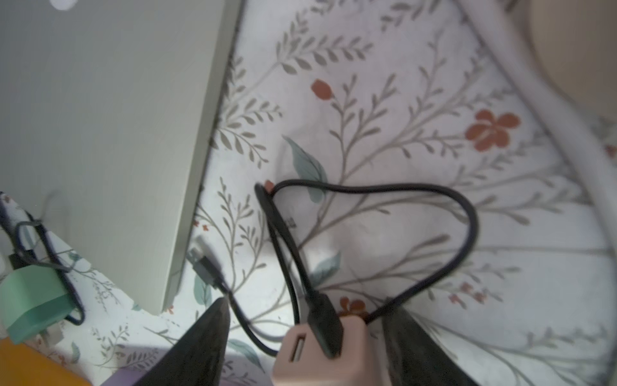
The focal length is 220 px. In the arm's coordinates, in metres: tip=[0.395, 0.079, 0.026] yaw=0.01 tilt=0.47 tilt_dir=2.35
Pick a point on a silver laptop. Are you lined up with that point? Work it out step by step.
Silver laptop: pixel (112, 70)
Going straight down, the gripper lands at: (311, 303)
Gap right in the image ≈ -0.109 m
Gap up in the image ≈ 0.105 m
Image right, in the arm's axes = (cos(yaw), sin(yaw)) = (cos(0.01), sin(0.01)) = (1.000, 0.010)
Image up, in the arm's axes = (-sin(yaw), cos(yaw)) = (-0.010, 1.000)
Move = gap right · image right + gap up · image up = -0.109 · (1.000, 0.010) + 0.105 · (-0.010, 1.000) = (-0.110, 0.104) m
New position = tip + move = (0.395, 0.079) + (-0.110, 0.104) = (0.285, 0.183) m
Length of the move = √((-0.110)² + 0.104²) = 0.151 m
Lined up (within 0.02 m)? 0.151 ≥ 0.02, so no
